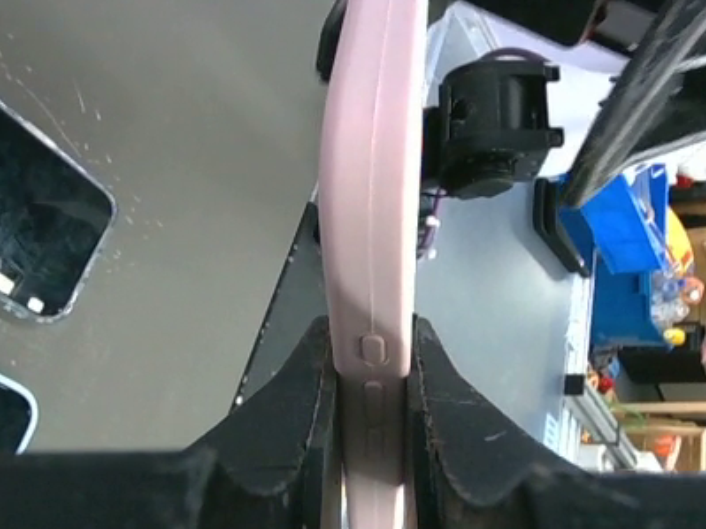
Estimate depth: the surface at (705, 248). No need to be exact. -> 387cm.
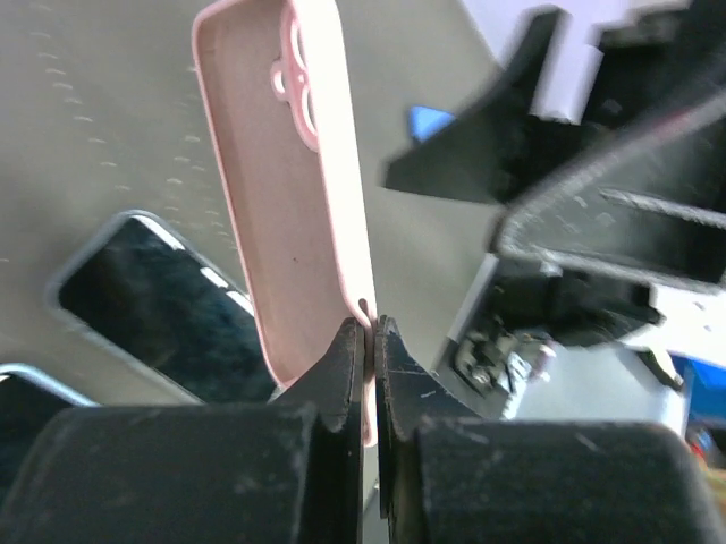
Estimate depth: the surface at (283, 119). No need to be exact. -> 14cm.
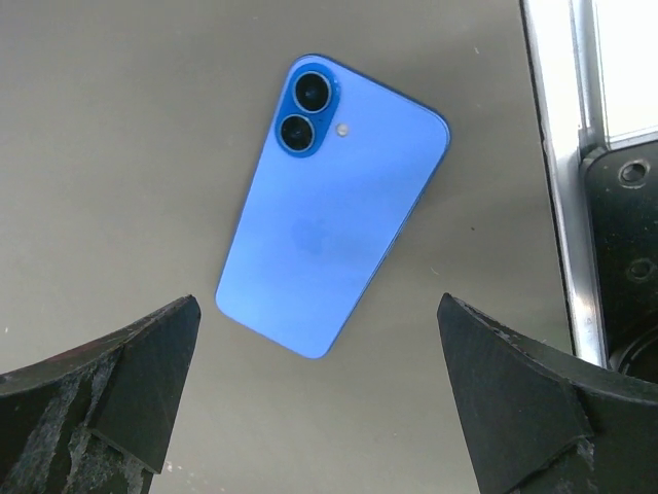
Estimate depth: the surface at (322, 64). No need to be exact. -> 15cm.
